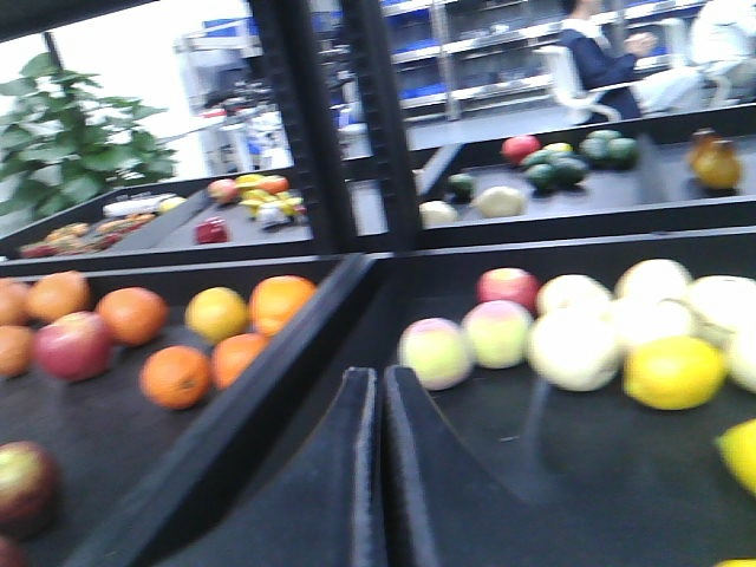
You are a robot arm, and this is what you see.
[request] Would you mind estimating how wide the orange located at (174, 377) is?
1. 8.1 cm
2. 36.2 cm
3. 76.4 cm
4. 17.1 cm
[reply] 1. 8.1 cm
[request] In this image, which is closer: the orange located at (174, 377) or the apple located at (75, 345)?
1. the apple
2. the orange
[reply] 2. the orange
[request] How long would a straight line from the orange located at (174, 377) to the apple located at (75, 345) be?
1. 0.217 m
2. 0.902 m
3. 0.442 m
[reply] 1. 0.217 m
